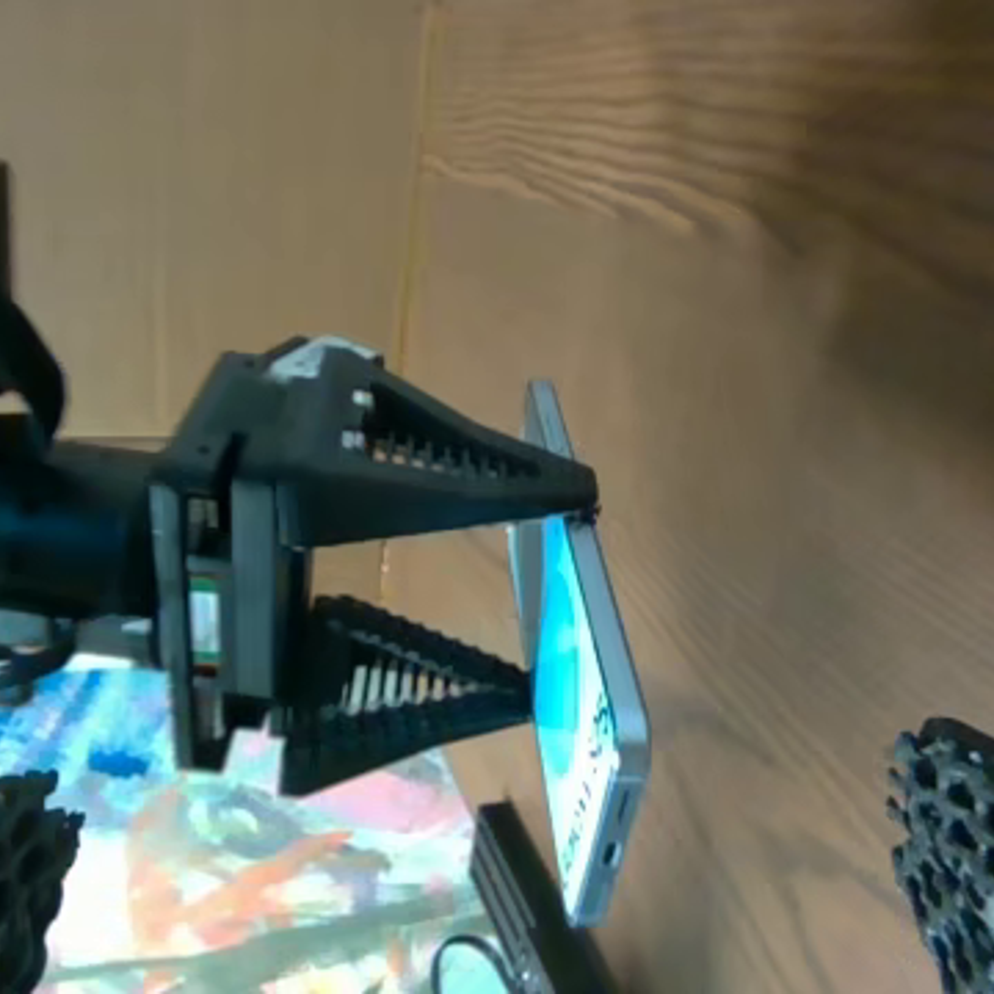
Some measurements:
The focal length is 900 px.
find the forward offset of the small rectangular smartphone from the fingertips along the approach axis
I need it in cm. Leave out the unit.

7.9

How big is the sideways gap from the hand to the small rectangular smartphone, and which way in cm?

3.0 right

